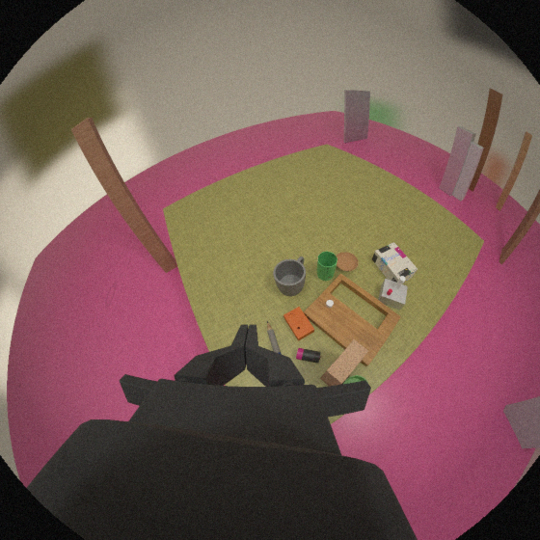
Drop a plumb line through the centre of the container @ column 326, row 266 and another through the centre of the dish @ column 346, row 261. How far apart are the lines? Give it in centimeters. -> 7.1 cm
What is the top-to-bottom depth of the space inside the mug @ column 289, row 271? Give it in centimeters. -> 5.5 cm
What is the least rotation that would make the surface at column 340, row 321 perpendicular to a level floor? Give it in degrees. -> 90 degrees
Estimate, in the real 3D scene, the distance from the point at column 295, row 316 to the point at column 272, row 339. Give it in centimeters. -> 7.6 cm
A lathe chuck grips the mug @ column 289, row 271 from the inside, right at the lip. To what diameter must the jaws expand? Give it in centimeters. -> 6.8 cm
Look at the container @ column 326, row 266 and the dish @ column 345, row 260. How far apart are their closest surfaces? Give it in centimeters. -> 1.3 cm
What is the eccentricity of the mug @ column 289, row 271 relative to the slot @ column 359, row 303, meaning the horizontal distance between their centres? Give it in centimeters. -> 18.3 cm
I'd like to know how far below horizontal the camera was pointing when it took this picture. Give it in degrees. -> 53 degrees
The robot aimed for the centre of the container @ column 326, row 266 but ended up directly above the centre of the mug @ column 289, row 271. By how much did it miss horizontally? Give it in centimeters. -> 10.1 cm
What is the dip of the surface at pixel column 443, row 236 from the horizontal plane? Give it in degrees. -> 0 degrees
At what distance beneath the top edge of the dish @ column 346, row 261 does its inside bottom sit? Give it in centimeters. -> 0.9 cm
